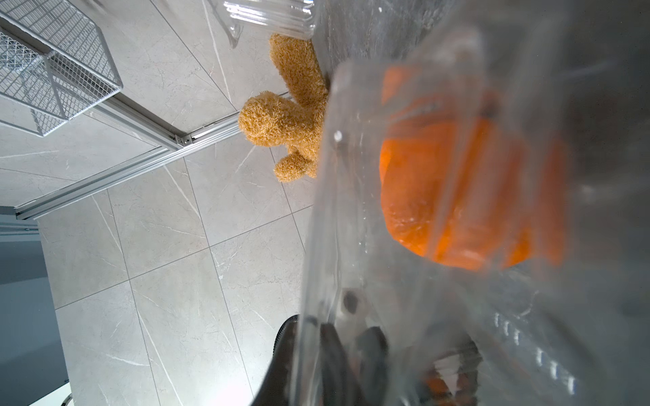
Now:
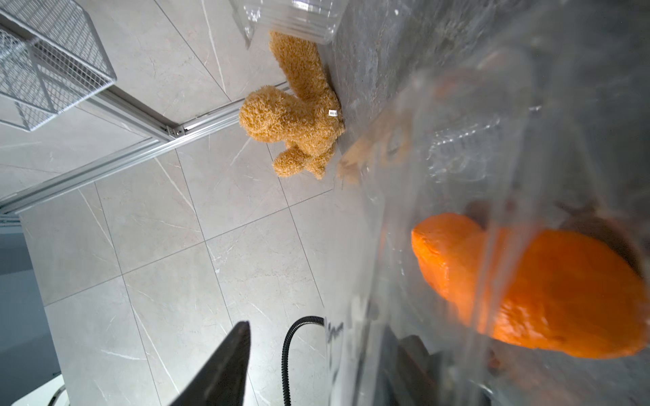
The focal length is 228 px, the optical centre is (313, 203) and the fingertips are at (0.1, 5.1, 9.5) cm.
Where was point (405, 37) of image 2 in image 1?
[389, 33]
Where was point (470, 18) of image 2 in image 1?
[443, 4]
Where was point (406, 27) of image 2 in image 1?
[389, 23]
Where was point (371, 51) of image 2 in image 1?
[362, 52]
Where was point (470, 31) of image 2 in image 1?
[444, 18]
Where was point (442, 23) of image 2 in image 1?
[419, 14]
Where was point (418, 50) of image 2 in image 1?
[401, 45]
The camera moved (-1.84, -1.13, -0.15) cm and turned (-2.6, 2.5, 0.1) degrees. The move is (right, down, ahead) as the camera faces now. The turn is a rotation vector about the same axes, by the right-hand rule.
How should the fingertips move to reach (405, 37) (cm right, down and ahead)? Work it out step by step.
In image 1: (389, 33)
Lens distortion: small
With the camera's turn undone = (389, 33) rotated by (2.6, -2.5, -0.1) degrees = (380, 19)
Disparity in x = 380 - 405 = -25 px
Pixels from centre = 380 - 313 = 67 px
Depth = (focal length * move right - pixels from centre * move ahead) / disparity = (228 * (-1.84) - 67 * (-0.15)) / (-25) = (-419.52 - (-10.05)) / (-25) = -409.47 / (-25) = 16.4 cm
Right of the camera ≈ 6.7 cm
Down from the camera ≈ -11.2 cm
From the fingertips = (right, down, depth) - fingertips = (6.7, -11.2, 16.4) - (0.1, 5.1, 9.5) = (6.6, -16.3, 6.9) cm
Between the fingers? no
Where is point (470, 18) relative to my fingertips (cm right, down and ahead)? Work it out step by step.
In image 1: (443, 4)
Lens distortion: small
With the camera's turn undone = (443, 4) rotated by (2.6, -2.5, -0.1) degrees = (435, -10)
Disparity in x = 435 - 470 = -35 px
Pixels from centre = 435 - 313 = 122 px
Depth = (focal length * move right - pixels from centre * move ahead) / disparity = (228 * (-1.84) - 122 * (-0.15)) / (-35) = (-419.52 - (-18.3)) / (-35) = -401.22 / (-35) = 11.5 cm
Right of the camera ≈ 8.0 cm
Down from the camera ≈ -8.8 cm
From the fingertips = (right, down, depth) - fingertips = (8.0, -8.8, 11.5) - (0.1, 5.1, 9.5) = (7.9, -13.9, 2.0) cm
Between the fingers? no
